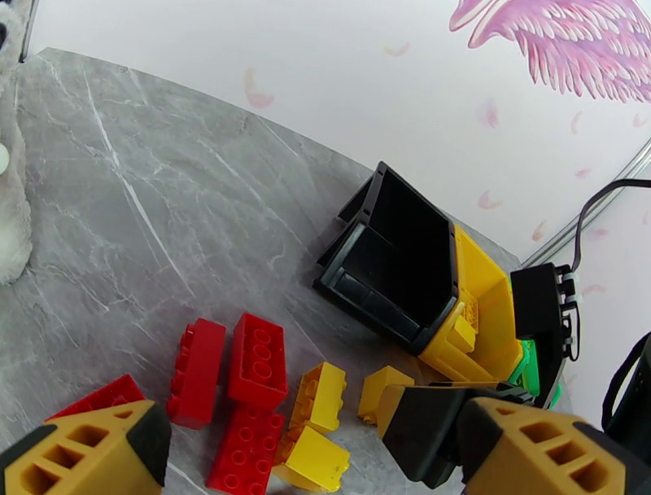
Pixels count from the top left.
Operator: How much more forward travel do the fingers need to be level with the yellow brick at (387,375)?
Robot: 12.7 centimeters
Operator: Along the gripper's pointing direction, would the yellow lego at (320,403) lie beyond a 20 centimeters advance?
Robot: No
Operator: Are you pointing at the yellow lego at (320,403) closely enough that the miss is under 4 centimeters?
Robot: No
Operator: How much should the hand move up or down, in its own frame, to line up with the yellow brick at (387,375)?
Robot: 12.0 centimeters down
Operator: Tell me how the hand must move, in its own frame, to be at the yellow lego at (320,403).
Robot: 0.1 centimeters right, 9.9 centimeters down, 8.4 centimeters forward
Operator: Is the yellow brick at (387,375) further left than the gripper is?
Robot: No
